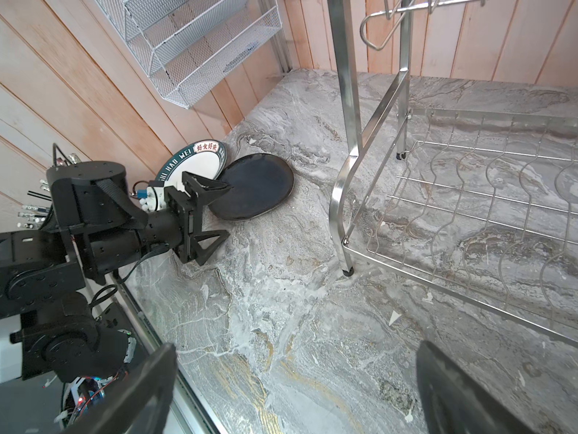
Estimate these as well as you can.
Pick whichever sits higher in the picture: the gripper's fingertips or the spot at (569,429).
The gripper's fingertips.
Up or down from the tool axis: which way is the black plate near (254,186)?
Down.
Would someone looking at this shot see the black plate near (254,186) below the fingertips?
No.
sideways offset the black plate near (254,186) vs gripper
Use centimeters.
Left by 8.1 centimetres.
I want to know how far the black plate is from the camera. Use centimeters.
52.0 centimetres.
